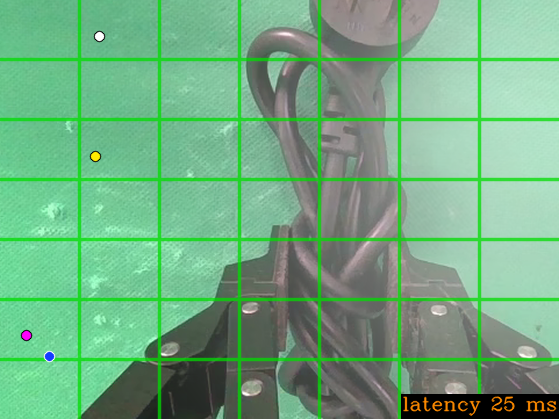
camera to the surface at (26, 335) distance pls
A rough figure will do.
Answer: It's roughly 0.19 metres from the lens.
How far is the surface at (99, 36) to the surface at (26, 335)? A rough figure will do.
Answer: Roughly 0.11 metres.
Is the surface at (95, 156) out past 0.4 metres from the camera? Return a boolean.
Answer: false
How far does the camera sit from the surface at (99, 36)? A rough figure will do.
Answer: The surface at (99, 36) sits about 0.18 metres away.
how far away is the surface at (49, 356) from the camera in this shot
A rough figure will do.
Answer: Somewhere near 0.19 metres.
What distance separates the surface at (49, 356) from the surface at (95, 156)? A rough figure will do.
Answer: Just about 0.08 metres.
